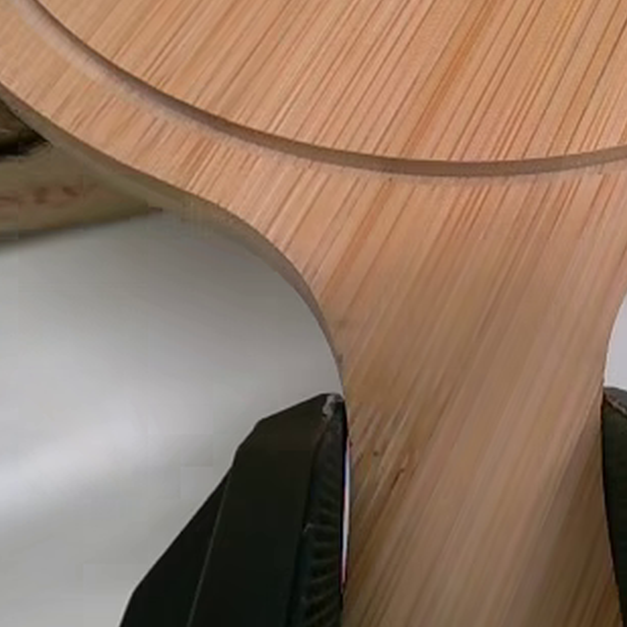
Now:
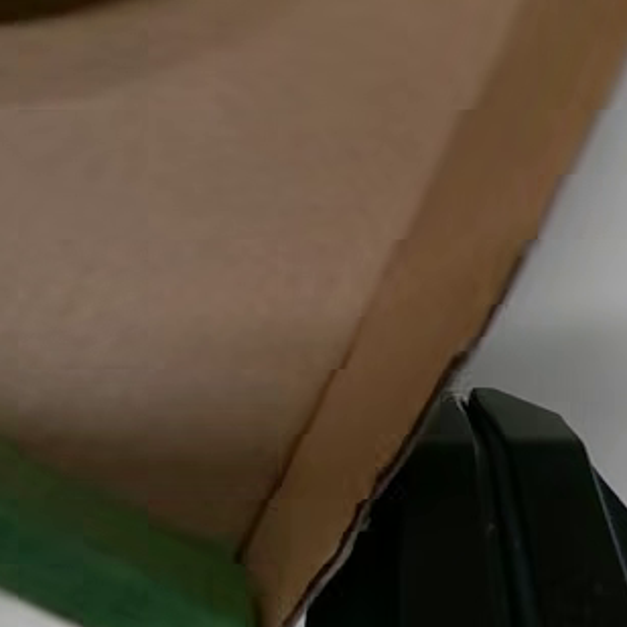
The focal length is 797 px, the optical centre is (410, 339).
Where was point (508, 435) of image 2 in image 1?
on the gripper
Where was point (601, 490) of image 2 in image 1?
on the gripper
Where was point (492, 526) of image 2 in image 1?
on the gripper
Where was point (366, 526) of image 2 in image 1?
on the gripper
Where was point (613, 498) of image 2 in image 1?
on the gripper
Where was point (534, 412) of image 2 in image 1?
on the gripper
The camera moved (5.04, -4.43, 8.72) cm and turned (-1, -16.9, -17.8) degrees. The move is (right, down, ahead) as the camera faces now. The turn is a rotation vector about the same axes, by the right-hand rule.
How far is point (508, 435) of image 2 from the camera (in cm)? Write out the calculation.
In image 1: it moves with the camera, so can't triangulate
Depth by eye ≈ 7.5 cm
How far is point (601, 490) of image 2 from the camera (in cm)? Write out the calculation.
In image 1: it moves with the camera, so can't triangulate
Depth by eye ≈ 7.3 cm
